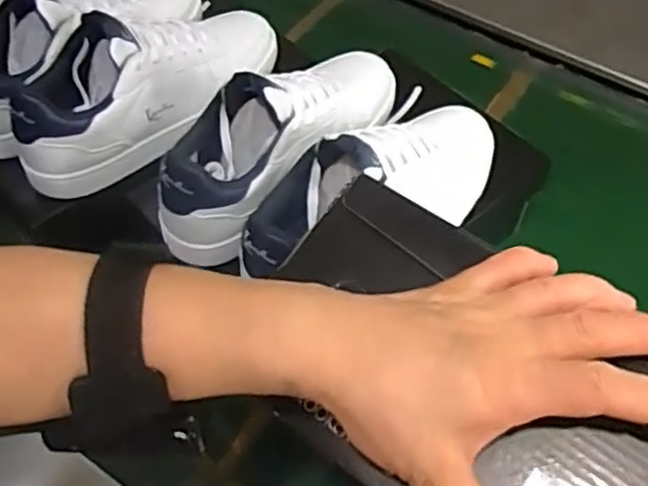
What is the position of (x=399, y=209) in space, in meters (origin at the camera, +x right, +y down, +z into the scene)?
(0.038, -0.017, 0.355)

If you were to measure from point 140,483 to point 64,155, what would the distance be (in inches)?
11.31

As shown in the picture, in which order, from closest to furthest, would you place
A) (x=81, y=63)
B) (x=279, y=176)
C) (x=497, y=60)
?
(x=279, y=176)
(x=81, y=63)
(x=497, y=60)

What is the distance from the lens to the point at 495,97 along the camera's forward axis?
0.903m

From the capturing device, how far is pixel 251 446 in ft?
2.092

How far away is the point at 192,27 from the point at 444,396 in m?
0.518

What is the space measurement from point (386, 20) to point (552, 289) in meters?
0.762

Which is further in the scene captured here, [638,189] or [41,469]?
[638,189]

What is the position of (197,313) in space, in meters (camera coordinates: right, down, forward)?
(-0.048, 0.027, 0.270)

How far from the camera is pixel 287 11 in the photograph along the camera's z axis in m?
1.011

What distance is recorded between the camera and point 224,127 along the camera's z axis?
1.969 ft

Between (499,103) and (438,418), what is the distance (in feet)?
2.319

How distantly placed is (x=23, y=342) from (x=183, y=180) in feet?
0.950

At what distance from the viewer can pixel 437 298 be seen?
11.75 inches

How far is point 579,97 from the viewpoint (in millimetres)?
904

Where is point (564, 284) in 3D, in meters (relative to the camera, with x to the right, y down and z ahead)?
(0.103, 0.018, 0.301)

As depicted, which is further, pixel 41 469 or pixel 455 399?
pixel 41 469

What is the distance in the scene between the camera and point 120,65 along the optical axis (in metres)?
0.595

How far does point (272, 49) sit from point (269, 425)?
1.224ft

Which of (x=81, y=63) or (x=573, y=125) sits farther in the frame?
(x=573, y=125)

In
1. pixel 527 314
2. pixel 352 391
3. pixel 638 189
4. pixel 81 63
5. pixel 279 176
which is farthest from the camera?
pixel 638 189

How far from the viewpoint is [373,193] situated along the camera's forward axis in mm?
355

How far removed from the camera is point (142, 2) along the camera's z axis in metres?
0.702
